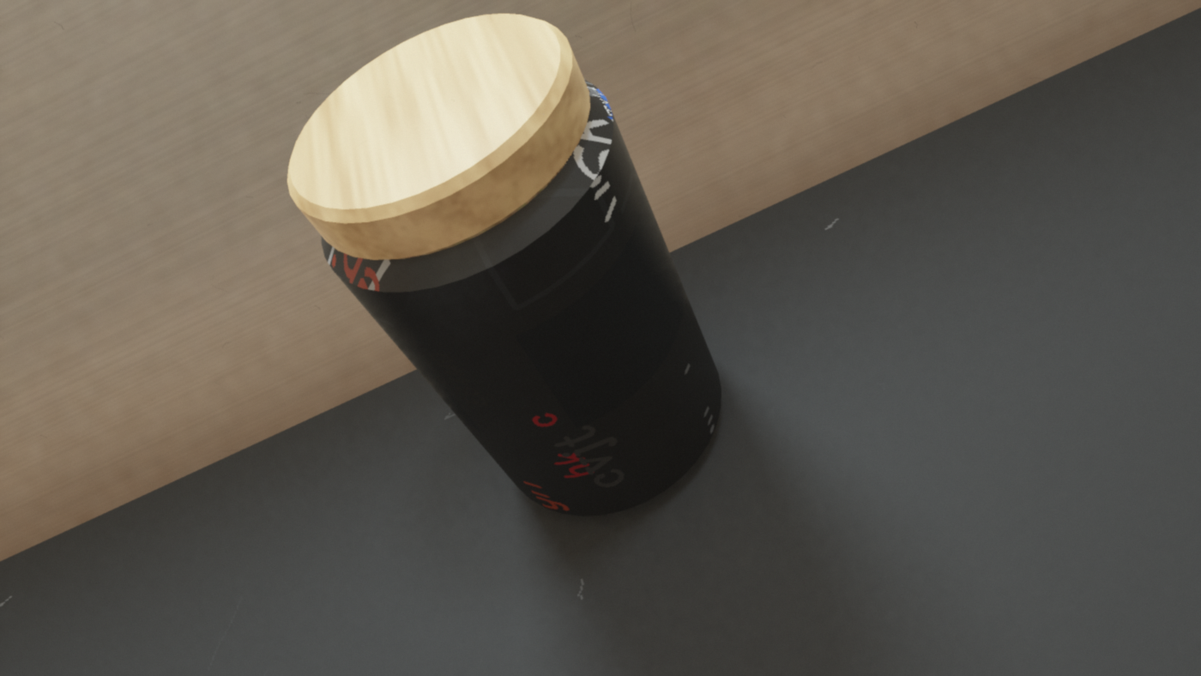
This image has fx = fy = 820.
Pixel [352, 135] and the jar near [514, 259] are 5.0 cm apart.
Pixel [514, 207] and pixel [339, 111] are 5.9 cm apart.
Pixel [665, 320] and pixel [394, 118] are 8.4 cm apart.
Pixel [966, 69] and pixel [1149, 585] are 30.0 cm apart.
Measured from the camera, the jar near [514, 259] is 17.4 cm away.
